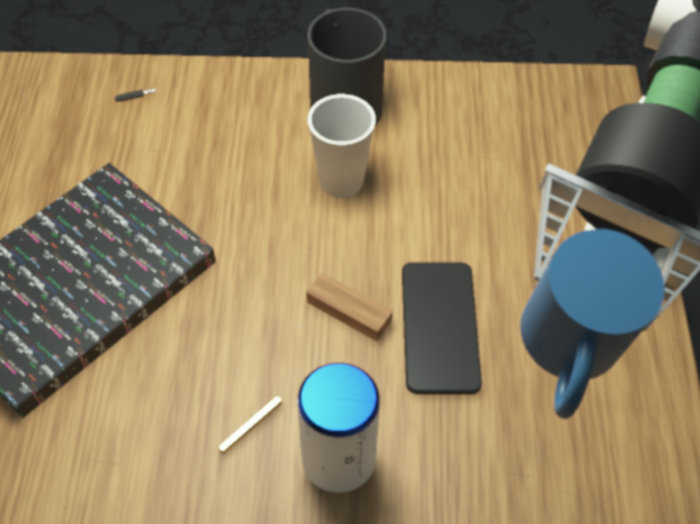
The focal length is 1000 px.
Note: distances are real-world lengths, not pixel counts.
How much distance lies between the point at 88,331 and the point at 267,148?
0.296 m

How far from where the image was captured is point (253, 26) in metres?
2.152

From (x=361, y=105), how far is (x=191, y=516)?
434 mm

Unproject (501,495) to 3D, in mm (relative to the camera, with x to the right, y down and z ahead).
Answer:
(132, 204, 872)

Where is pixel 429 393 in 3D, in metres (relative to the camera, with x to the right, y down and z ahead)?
(0.074, 0.122, 0.925)

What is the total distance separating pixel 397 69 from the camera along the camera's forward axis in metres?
1.170

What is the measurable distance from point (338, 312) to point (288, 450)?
14.4 cm

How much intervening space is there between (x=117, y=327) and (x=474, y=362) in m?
0.339

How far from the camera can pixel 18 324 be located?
93.8 centimetres

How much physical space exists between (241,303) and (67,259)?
178mm

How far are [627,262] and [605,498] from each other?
14.61 inches

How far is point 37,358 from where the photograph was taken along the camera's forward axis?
0.917m

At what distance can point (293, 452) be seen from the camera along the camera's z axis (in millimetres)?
893

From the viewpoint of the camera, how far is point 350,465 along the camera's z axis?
0.823m

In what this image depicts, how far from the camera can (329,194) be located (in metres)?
1.059

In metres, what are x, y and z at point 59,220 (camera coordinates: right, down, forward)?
(-0.296, -0.043, 1.009)

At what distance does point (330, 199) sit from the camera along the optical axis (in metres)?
1.058

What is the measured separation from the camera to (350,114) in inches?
40.38
